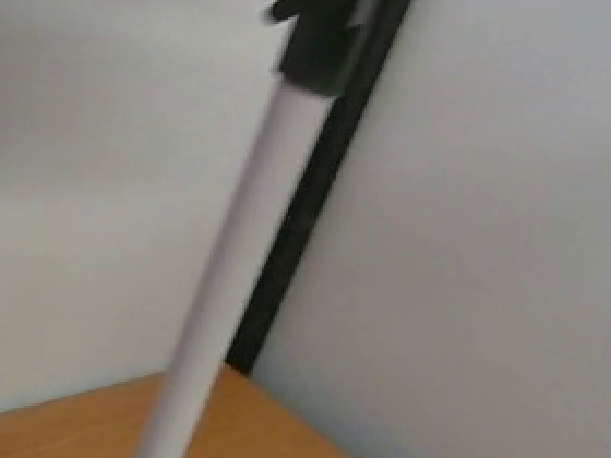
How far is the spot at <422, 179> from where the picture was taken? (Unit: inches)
36.0

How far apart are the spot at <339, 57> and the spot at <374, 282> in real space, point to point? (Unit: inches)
26.6

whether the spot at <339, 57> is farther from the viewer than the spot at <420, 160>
No

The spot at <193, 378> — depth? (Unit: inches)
12.9

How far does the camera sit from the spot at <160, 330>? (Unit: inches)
34.9

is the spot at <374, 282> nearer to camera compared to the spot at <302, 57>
No

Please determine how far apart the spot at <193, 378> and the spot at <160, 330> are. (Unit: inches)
22.4

